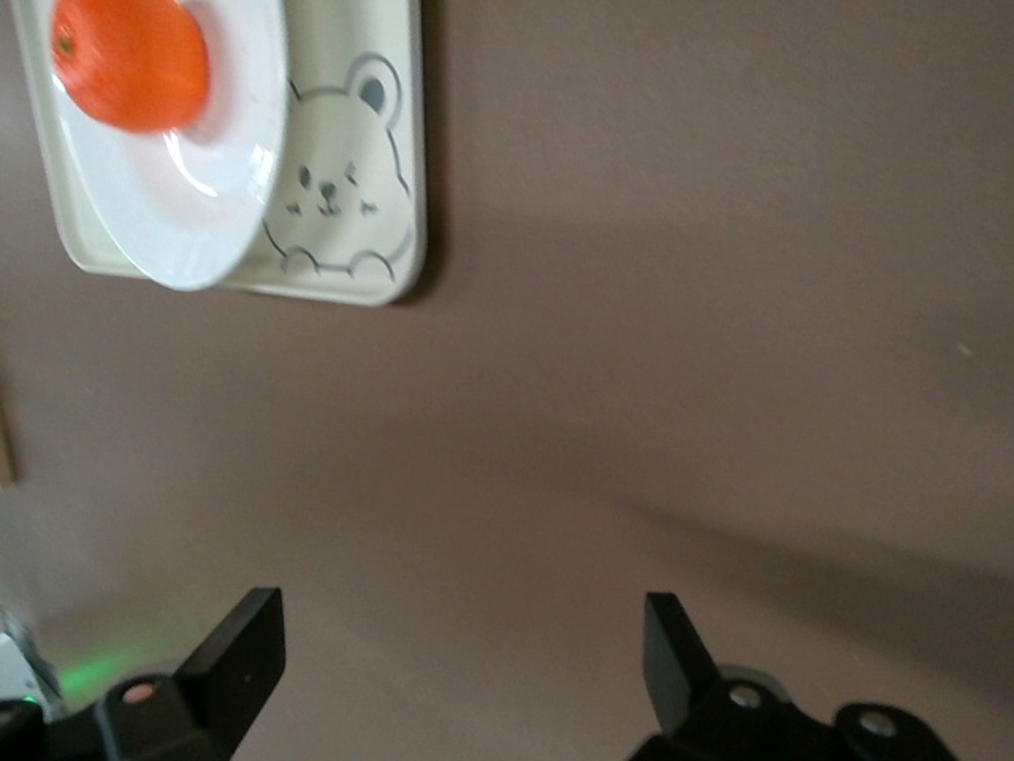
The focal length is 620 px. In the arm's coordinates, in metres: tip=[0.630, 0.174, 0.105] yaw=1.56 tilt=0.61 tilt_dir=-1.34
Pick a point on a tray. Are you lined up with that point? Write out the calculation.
Tray: pixel (343, 230)
Going straight down, the gripper lands at: (632, 471)
Error right in the image: about -0.159 m
Error up in the image: about 0.097 m
Image right, in the arm's axes = (cos(yaw), sin(yaw)) = (cos(1.56), sin(1.56)) = (0.011, 1.000)
Image up, in the arm's axes = (-sin(yaw), cos(yaw)) = (-1.000, 0.011)
Move = error right * image right + error up * image up = -0.159 * (0.011, 1.000) + 0.097 * (-1.000, 0.011) = (-0.099, -0.158) m
Target = tip + move = (0.630, 0.174) + (-0.099, -0.158) = (0.531, 0.016) m
Distance to move = sqrt((-0.099)^2 + (-0.158)^2) = 0.186 m
Lined up (within 0.02 m)? 0.186 >= 0.02, so no
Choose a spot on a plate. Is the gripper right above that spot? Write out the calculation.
Plate: pixel (178, 197)
Going straight down, the gripper lands at: (632, 471)
Error right in the image: about -0.316 m
Error up in the image: about 0.120 m
Image right, in the arm's axes = (cos(yaw), sin(yaw)) = (cos(1.56), sin(1.56)) = (0.011, 1.000)
Image up, in the arm's axes = (-sin(yaw), cos(yaw)) = (-1.000, 0.011)
Move = error right * image right + error up * image up = -0.316 * (0.011, 1.000) + 0.120 * (-1.000, 0.011) = (-0.123, -0.315) m
Target = tip + move = (0.630, 0.174) + (-0.123, -0.315) = (0.507, -0.141) m
Distance to move = sqrt((-0.123)^2 + (-0.315)^2) = 0.338 m
Lined up (within 0.02 m)? 0.338 >= 0.02, so no
